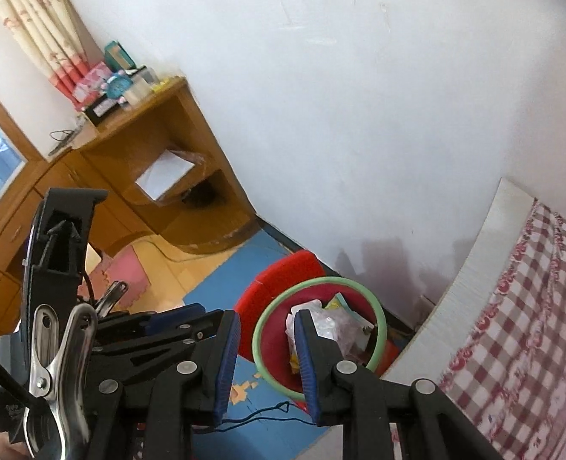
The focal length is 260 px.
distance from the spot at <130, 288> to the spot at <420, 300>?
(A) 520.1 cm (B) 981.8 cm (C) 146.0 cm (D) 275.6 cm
C
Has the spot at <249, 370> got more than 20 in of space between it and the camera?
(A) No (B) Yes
B
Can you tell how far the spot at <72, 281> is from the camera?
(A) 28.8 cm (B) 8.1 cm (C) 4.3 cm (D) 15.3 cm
B
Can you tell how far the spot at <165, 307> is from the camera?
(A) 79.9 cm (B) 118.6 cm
B
